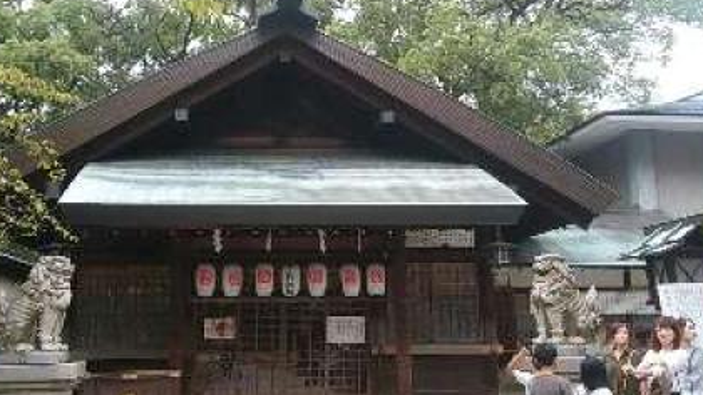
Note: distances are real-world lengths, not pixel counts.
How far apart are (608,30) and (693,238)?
53.1ft

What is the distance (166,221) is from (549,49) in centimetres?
1430

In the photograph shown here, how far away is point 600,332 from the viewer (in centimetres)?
1249

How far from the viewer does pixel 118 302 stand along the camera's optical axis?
13.6m

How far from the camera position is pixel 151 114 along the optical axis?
13.3m

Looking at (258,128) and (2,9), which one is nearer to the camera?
(258,128)

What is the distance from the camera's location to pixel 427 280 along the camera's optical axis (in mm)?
14540

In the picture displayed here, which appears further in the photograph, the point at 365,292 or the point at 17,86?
the point at 365,292

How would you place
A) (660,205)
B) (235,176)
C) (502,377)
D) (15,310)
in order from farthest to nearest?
(660,205) → (502,377) → (235,176) → (15,310)

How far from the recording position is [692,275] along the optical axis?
11808 mm

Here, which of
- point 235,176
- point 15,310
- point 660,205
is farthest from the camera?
point 660,205

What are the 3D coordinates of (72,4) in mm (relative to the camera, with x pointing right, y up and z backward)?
(-8145, 5651, -24233)

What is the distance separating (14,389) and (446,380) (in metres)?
7.44

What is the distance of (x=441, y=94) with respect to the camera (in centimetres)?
1404

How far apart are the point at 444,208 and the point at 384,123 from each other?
110 inches

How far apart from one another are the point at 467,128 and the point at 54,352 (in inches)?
290

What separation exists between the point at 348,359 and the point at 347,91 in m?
4.41

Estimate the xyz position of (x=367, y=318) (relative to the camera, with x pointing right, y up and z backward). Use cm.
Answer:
(26, -200, -1418)

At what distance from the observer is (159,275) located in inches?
542

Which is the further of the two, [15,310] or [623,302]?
[623,302]

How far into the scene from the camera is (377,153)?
1486 cm

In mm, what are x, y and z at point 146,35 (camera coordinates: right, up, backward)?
(-6461, 5091, -26301)

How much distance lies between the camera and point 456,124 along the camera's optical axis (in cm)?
1400
